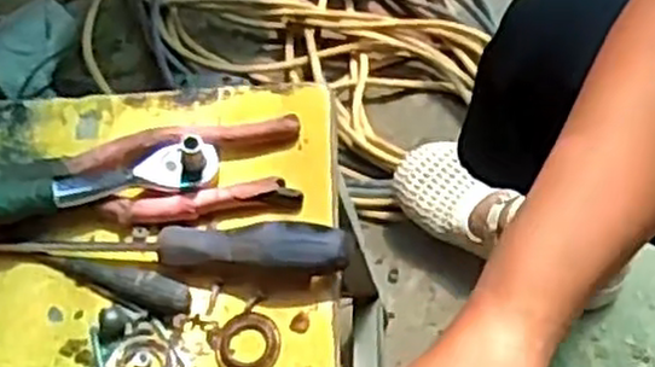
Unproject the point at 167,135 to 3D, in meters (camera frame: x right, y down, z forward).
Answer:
(-0.085, -0.026, 0.498)

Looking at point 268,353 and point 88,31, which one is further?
point 88,31

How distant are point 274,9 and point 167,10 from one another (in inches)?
5.04

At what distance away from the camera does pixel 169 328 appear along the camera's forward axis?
471mm

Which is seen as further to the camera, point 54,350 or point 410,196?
point 410,196

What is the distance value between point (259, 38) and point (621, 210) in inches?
29.28

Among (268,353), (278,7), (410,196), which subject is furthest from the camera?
(278,7)

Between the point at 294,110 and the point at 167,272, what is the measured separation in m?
0.111

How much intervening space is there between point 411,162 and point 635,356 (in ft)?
0.968

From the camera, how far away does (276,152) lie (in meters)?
0.497

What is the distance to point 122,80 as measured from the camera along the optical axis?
1054 millimetres

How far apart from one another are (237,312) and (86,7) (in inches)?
28.87

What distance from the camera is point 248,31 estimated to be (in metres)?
1.037

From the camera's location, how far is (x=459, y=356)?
32.6 centimetres

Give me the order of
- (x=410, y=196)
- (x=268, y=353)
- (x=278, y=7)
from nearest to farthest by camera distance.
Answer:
(x=268, y=353) < (x=410, y=196) < (x=278, y=7)

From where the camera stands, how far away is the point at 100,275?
47.8 centimetres

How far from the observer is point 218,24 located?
104.8 centimetres

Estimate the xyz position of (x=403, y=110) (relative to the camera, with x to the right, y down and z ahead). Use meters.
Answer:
(0.086, -0.082, 0.990)

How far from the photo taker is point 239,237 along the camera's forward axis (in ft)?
1.517

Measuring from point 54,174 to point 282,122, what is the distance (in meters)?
0.124

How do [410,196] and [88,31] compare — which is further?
[88,31]

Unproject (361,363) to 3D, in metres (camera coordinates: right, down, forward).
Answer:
(0.032, 0.162, 0.797)

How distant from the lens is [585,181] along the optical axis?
0.348m
